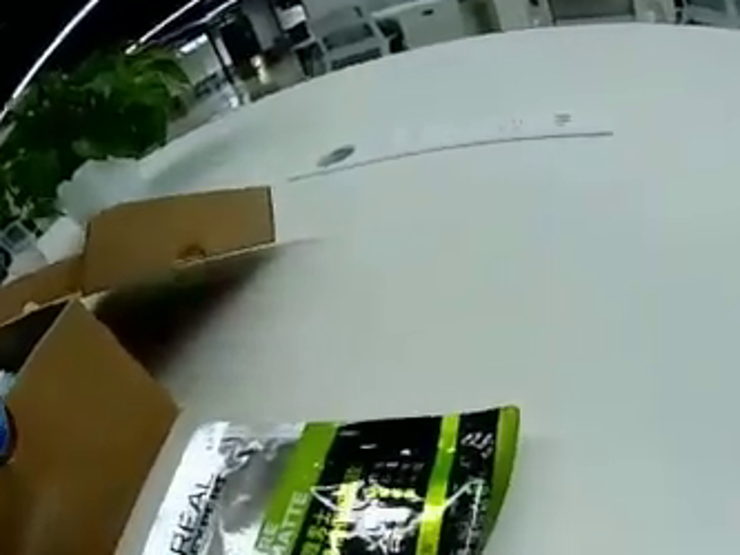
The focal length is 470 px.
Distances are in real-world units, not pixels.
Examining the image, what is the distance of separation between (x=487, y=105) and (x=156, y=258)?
34.5cm

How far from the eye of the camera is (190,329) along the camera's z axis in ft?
1.012

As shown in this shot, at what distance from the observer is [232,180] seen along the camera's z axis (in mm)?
561

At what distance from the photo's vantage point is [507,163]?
1.053ft

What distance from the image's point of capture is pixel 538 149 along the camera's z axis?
324 millimetres

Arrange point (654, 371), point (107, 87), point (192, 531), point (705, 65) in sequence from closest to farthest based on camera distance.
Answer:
1. point (654, 371)
2. point (192, 531)
3. point (705, 65)
4. point (107, 87)

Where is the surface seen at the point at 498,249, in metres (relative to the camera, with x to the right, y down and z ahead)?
(0.067, -0.016, 0.241)

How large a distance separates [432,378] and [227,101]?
223.89 inches

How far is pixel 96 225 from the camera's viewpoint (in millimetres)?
196

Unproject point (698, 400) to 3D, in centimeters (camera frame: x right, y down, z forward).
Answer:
(11.4, 3.8, 13.1)

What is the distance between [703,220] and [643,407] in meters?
0.130

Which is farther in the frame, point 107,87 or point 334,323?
point 107,87

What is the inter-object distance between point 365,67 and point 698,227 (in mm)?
845

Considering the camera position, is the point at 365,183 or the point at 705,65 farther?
the point at 705,65

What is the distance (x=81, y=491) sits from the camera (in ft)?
0.580

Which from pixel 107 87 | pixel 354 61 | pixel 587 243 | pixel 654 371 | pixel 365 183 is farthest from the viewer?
pixel 354 61

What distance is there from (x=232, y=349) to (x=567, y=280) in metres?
0.186

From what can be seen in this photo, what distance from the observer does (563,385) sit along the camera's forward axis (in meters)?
0.160

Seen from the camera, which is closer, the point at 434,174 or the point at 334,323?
the point at 334,323

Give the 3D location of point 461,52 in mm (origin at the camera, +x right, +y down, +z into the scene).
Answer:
(136, -404, 747)

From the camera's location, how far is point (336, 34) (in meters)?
3.015

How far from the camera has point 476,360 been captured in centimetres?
18.6

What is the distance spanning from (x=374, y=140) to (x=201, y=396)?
308 mm
